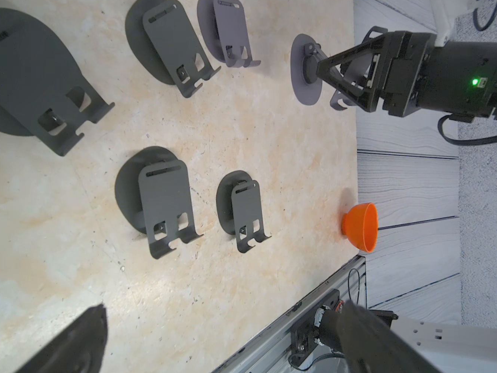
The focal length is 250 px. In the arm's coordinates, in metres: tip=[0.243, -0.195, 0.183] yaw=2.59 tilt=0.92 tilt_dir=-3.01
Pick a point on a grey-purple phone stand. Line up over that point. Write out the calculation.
Grey-purple phone stand: at (221, 10)
Spot straight below the gripper: (78, 243)
Gap right in the picture: about 0.145 m
Gap up in the picture: about 0.249 m
Picture right, in the arm's axes = (cos(yaw), sin(yaw)) = (cos(2.59), sin(2.59)) = (-0.852, 0.524)
Picture up, in the arm's axes = (-sin(yaw), cos(yaw)) = (-0.524, -0.852)
Move = gap right * picture right + gap up * picture up = 0.145 * (-0.852, 0.524) + 0.249 * (-0.524, -0.852) = (-0.254, -0.136) m
Target = tip + move = (0.243, -0.195) + (-0.254, -0.136) = (-0.011, -0.331) m
Length of the move = sqrt((-0.254)^2 + (-0.136)^2) = 0.288 m
Already lined up (within 0.02 m)? 0.288 >= 0.02, so no
